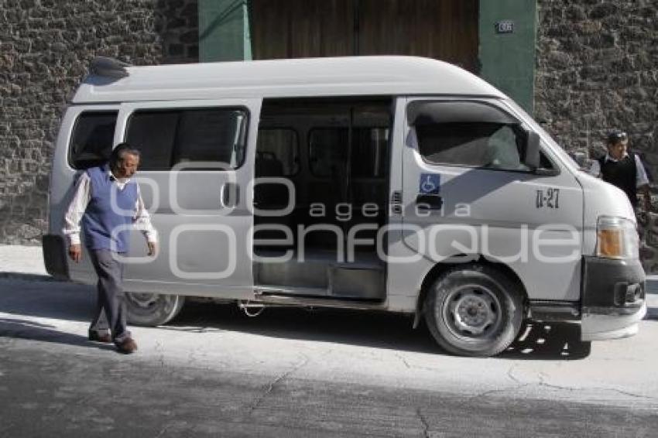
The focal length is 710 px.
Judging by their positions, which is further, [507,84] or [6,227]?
[6,227]

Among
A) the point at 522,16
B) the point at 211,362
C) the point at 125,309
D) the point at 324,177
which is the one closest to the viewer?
the point at 211,362

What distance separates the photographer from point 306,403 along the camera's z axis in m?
4.79

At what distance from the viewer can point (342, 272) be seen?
6.27 meters

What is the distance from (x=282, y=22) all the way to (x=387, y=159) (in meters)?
6.38

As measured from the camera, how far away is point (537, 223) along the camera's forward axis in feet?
18.5

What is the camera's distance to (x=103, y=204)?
603cm

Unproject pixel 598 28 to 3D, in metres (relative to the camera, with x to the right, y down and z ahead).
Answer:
(3.78, -2.68, 9.92)

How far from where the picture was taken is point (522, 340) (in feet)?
21.2

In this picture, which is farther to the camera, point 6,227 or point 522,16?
point 6,227

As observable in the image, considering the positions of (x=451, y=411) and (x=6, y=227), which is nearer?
(x=451, y=411)

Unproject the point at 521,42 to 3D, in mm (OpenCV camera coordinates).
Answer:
(2762, -2529, 10156)

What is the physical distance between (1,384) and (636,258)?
4944 millimetres

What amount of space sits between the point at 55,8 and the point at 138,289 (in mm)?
7940

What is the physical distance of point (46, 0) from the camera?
41.4 feet

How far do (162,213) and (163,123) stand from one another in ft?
2.80

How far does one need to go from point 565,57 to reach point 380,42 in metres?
2.81

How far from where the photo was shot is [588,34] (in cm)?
996

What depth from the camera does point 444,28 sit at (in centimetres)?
1085

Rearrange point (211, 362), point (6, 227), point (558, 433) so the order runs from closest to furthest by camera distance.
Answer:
point (558, 433)
point (211, 362)
point (6, 227)

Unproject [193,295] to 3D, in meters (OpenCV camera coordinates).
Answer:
(-1.26, 0.71, 6.57)

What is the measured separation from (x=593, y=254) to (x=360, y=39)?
6675mm

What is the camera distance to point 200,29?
1163cm
